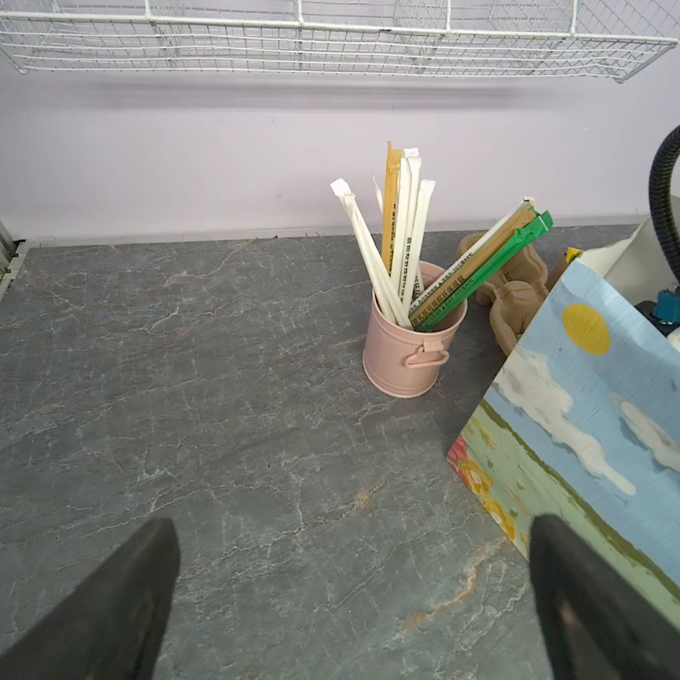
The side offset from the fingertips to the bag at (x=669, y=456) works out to 19 centimeters to the right.
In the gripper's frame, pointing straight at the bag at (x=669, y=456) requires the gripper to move down.
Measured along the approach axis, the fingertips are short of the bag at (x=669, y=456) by 11 centimeters.
